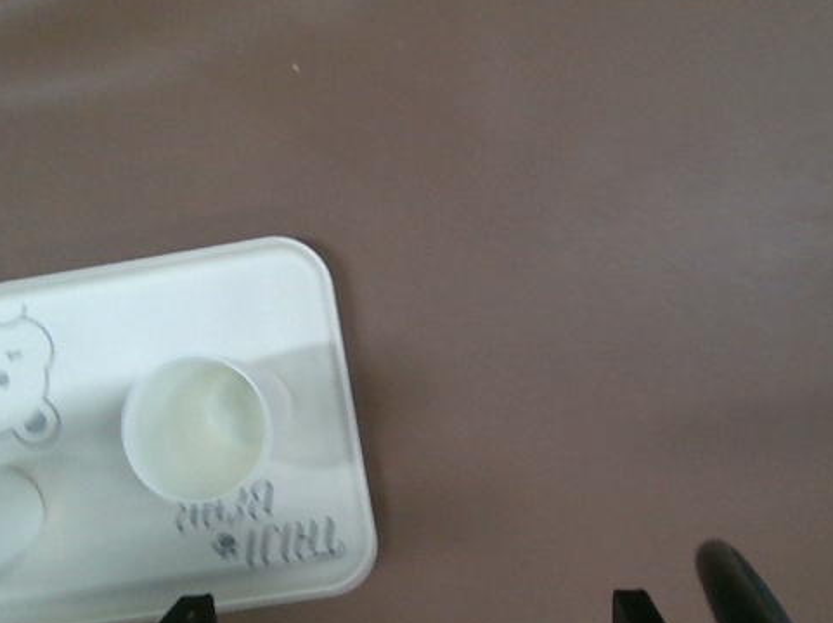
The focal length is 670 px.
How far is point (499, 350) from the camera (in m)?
0.41
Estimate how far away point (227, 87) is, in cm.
40.7
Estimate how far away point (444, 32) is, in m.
0.40
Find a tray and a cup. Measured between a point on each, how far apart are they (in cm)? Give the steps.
Tray: pixel (116, 552), depth ≈ 42.2 cm
Cup: pixel (205, 419), depth ≈ 41.6 cm
Offset across the image ≈ 10.4 cm
Depth offset = 42.2 − 41.6 = 0.6 cm
Distance = √(offset across the image² + depth offset²) = √(10.4² + 0.6²) = 10.4 cm
